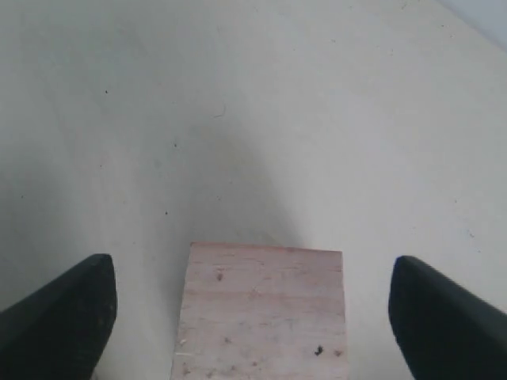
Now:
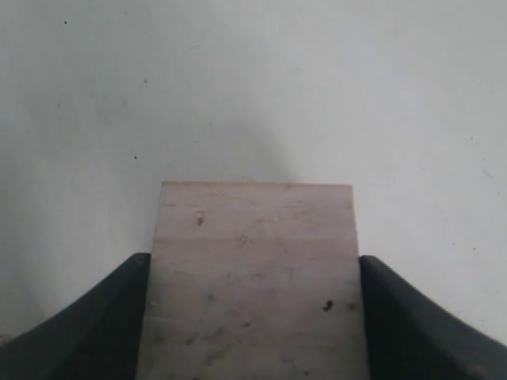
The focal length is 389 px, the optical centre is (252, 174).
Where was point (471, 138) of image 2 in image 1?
[448, 201]
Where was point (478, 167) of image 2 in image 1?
[453, 227]
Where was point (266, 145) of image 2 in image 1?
[273, 203]
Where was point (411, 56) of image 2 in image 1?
[396, 128]
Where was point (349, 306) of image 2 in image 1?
[336, 353]
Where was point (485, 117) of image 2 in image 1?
[459, 183]
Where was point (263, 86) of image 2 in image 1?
[270, 152]
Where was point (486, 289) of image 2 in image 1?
hidden
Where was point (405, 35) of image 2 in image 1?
[391, 109]
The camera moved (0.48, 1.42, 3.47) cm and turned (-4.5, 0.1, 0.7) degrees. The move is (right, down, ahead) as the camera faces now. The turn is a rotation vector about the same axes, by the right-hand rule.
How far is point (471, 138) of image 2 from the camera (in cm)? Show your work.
Match in image 1: (448, 201)
Lens distortion: small
Corrected for the turn = (448, 201) rotated by (4.5, -0.1, -0.7) degrees = (447, 168)
Disparity in y = 168 - 138 = 30 px
Pixels from centre = 168 - 174 = -6 px
Depth = (focal length * move down - pixels from centre * move ahead) / disparity = (389 * 1.42 - (-6) * 3.47) / 30 = (552.38 - (-20.82)) / 30 = 573.2 / 30 = 19.1 cm
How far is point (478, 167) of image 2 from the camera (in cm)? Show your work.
Match in image 1: (453, 227)
Lens distortion: small
Corrected for the turn = (453, 227) rotated by (4.5, -0.1, -0.7) degrees = (451, 194)
Disparity in x = 451 - 478 = -27 px
Pixels from centre = 451 - 252 = 199 px
Depth = (focal length * move right - pixels from centre * move ahead) / disparity = (389 * 0.48 - 199 * 3.47) / (-27) = (186.72 - 690.53) / (-27) = -503.81 / (-27) = 18.7 cm
